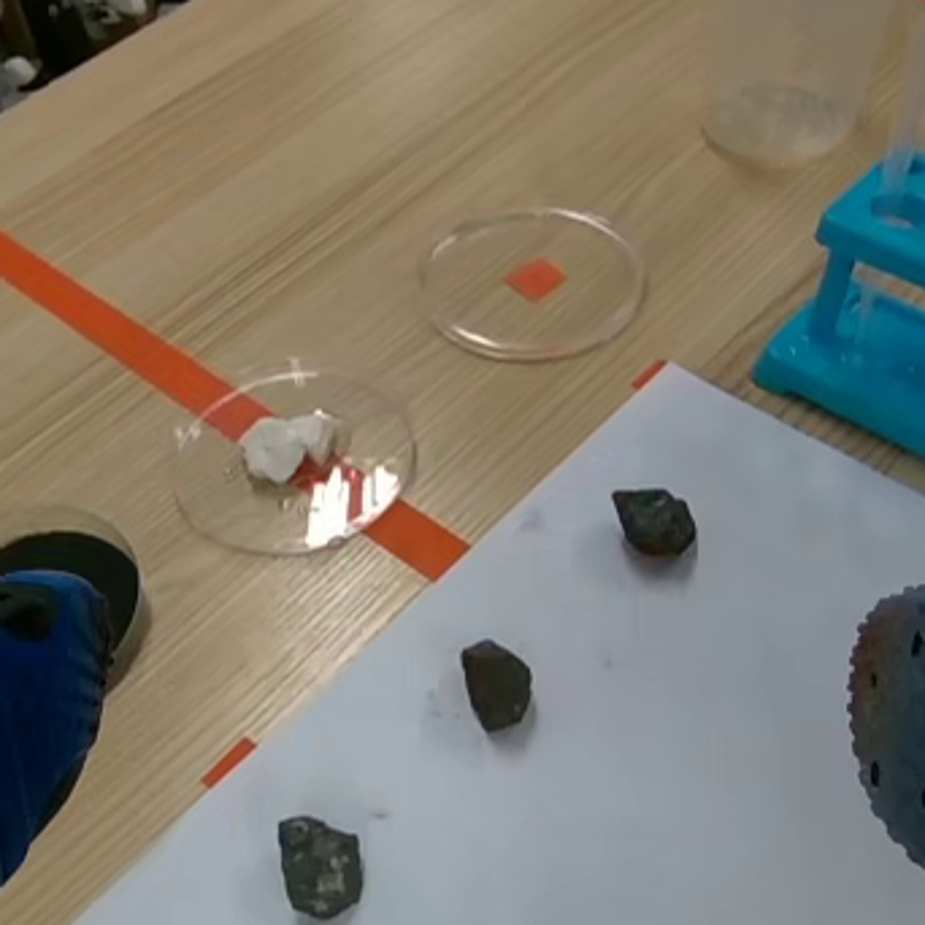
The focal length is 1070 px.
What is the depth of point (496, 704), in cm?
31.7
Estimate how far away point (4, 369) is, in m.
0.447
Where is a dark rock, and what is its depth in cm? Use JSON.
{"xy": [317, 856], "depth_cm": 29.2}
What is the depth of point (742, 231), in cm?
44.6
